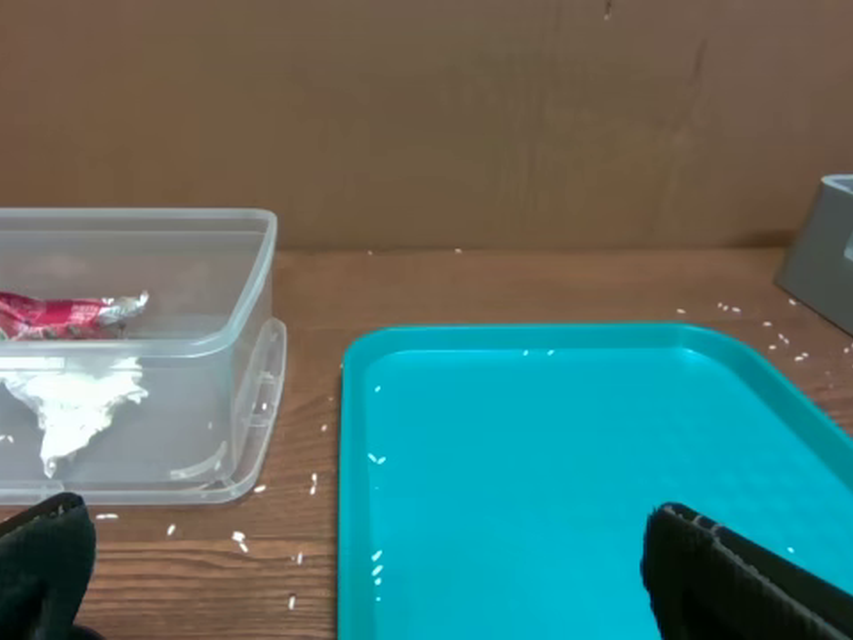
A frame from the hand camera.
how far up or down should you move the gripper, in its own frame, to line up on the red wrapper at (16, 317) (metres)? 0.104 metres down
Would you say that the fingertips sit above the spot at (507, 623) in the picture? yes
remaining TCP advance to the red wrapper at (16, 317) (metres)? ~0.295 metres
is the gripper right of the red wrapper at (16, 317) yes
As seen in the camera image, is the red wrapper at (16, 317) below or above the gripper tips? above
